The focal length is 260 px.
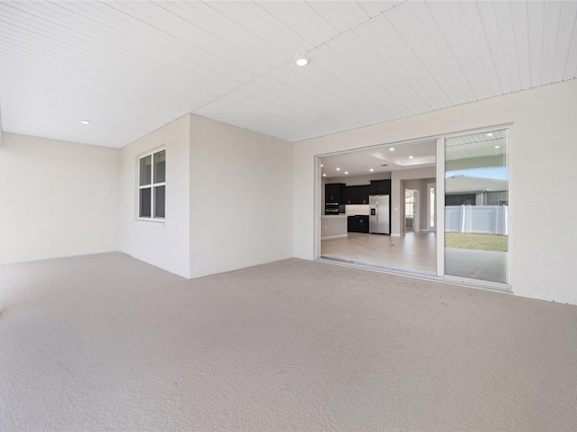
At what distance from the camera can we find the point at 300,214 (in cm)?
586

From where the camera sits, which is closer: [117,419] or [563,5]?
[117,419]

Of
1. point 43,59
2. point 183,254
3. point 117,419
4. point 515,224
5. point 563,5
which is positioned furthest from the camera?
point 183,254

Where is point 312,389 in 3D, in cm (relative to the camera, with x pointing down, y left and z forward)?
(109, -15, 162)

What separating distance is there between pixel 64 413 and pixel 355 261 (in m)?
4.77

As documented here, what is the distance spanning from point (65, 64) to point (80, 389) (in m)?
3.15

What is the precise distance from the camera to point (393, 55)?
2.61 metres

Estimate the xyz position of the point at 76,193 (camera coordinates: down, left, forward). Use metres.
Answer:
(-0.54, 5.02, 6.17)

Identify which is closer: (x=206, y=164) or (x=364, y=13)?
(x=364, y=13)

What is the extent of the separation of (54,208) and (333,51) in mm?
6776

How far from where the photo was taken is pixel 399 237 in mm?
9903

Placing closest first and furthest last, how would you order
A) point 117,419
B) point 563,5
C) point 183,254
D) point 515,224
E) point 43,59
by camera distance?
point 117,419, point 563,5, point 43,59, point 515,224, point 183,254

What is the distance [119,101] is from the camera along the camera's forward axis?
3757 millimetres

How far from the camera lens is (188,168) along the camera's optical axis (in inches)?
163

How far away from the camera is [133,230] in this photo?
5.99m

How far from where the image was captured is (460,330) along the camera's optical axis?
240 centimetres

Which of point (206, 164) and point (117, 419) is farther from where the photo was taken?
point (206, 164)

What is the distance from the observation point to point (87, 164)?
6315mm

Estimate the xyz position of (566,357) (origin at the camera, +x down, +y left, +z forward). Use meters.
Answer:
(1.07, -2.10, 1.95)

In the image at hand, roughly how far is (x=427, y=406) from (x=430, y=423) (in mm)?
130

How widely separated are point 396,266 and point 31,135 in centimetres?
801

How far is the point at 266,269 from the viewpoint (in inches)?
190

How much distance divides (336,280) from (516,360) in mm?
2373
